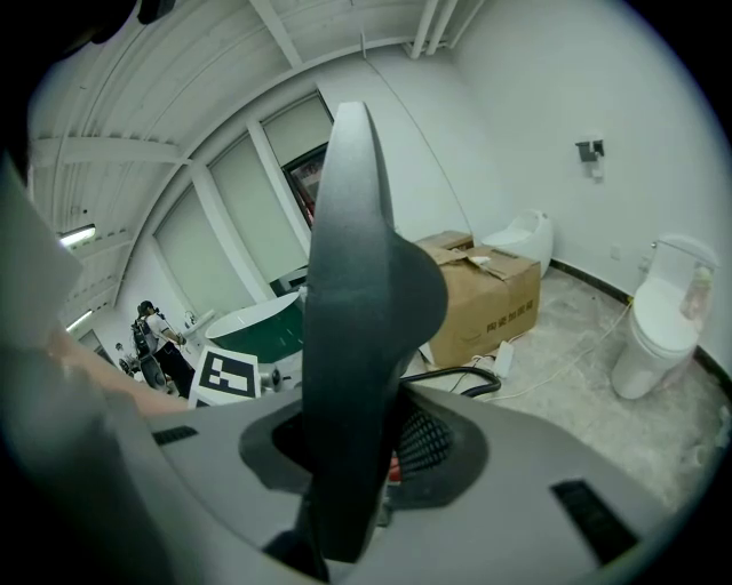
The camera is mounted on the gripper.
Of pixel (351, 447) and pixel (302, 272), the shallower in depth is pixel (351, 447).
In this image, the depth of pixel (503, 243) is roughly 112 cm.
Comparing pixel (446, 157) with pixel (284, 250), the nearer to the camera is pixel (446, 157).
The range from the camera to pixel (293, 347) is 176 cm.
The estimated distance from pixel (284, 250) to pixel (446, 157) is 202 cm.
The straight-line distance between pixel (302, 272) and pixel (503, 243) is 248 cm.
